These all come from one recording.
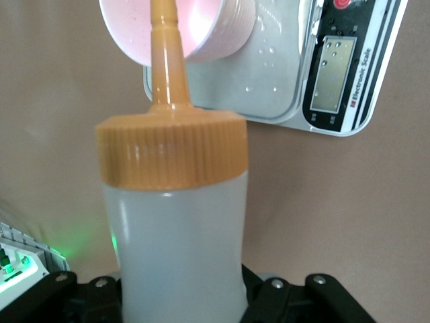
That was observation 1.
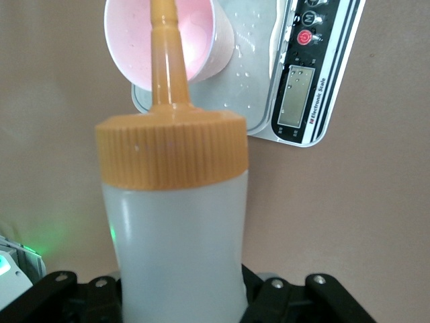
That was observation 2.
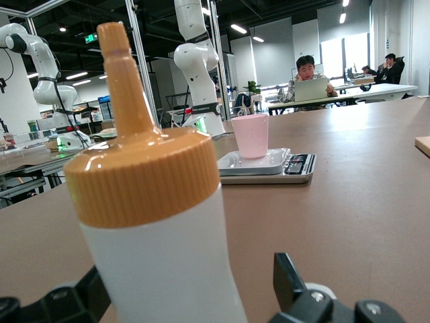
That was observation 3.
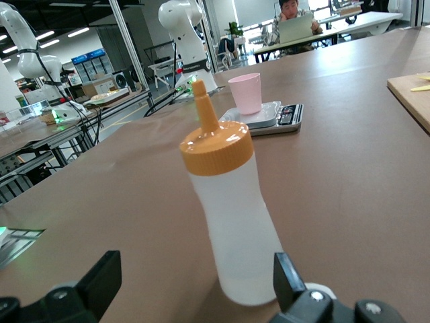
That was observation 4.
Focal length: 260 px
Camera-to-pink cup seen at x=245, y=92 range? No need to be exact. Approx. 59 cm
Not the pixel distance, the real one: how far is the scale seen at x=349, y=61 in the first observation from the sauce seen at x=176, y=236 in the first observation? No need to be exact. Approx. 18 cm
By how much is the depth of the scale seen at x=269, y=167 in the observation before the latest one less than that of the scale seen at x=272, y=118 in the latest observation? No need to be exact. 9 cm
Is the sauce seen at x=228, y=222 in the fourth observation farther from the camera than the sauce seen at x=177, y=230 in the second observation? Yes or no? Yes
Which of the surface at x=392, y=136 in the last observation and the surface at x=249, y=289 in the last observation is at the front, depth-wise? The surface at x=249, y=289 in the last observation
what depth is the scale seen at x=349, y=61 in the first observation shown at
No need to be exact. Approx. 19 cm
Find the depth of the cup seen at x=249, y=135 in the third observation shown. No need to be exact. Approx. 51 cm
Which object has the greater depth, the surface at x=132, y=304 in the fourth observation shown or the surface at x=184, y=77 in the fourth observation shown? The surface at x=184, y=77 in the fourth observation shown
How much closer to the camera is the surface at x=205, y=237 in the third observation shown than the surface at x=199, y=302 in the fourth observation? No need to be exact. 16 cm
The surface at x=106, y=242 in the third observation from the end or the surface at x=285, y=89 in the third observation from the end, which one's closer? The surface at x=285, y=89 in the third observation from the end
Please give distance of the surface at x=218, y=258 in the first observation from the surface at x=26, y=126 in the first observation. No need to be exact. Approx. 45 cm
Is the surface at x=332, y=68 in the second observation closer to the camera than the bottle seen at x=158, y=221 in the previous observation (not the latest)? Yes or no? No
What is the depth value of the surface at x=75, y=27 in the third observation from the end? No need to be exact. Approx. 31 cm
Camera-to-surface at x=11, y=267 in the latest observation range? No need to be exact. Approx. 38 cm
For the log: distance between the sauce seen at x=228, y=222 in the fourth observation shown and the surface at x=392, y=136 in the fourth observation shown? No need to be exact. Approx. 39 cm
